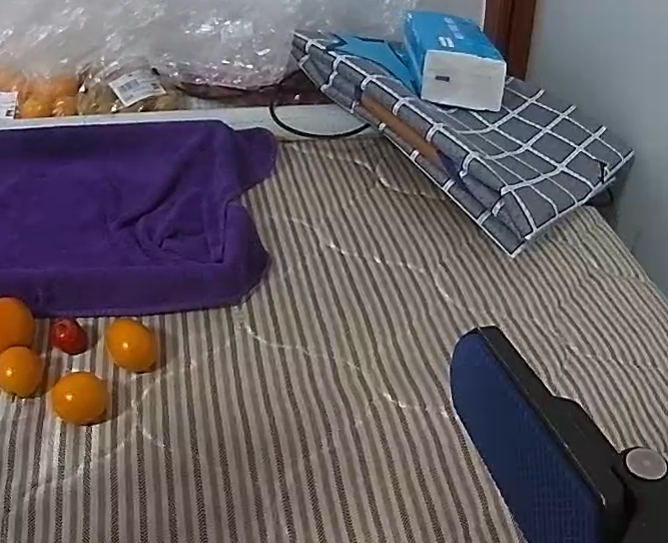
Tell me the distance from the camera to the purple towel seen at (39, 214). Answer: Roughly 48.2cm.
Tell me the distance from the camera to the spot at (362, 58). Answer: Roughly 59.4cm.
Tell me the distance from the camera to the spot at (266, 286). Answer: Roughly 46.0cm.
Tell me the distance from the camera to the spot at (646, 66). Answer: Roughly 55.5cm.
Tell me the distance from the camera to the spot at (293, 261). Answer: Roughly 48.1cm.
Tell me the distance from the camera to the spot at (28, 511). Answer: Roughly 30.3cm.
